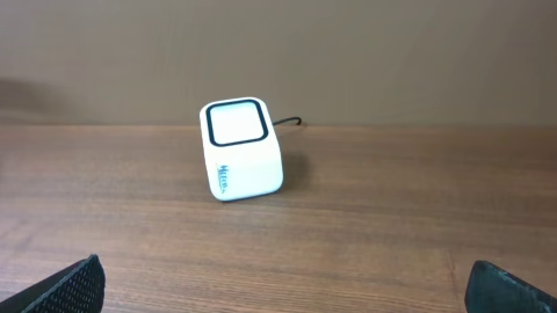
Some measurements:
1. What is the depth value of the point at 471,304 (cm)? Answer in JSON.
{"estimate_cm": 9}
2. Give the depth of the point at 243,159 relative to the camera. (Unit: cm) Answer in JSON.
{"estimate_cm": 44}
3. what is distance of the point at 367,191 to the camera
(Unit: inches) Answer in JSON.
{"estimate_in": 18}
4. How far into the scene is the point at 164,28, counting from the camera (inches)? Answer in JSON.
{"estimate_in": 24}
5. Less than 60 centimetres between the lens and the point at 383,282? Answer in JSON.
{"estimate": true}
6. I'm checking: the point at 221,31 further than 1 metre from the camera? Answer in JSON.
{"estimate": false}
